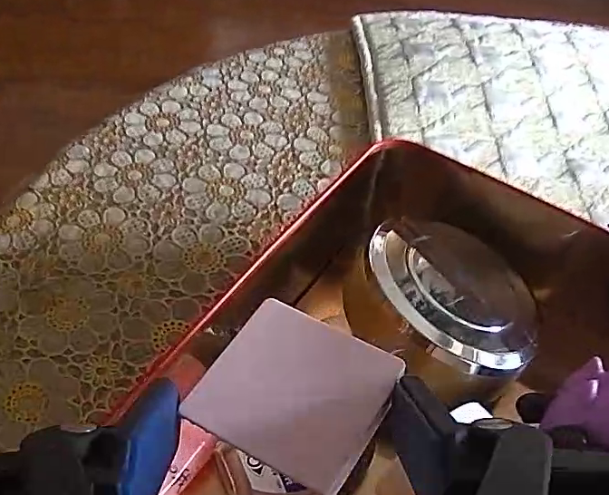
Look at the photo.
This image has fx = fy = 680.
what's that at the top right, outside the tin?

It's a pale, shiny mat or cloth with a quilted-looking pattern.

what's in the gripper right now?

A flat, pale pink square item is between the gripper's jaws.

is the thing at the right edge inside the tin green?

No, the object at the right edge inside the tin is purple.

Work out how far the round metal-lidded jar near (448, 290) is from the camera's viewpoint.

Close to 237 millimetres.

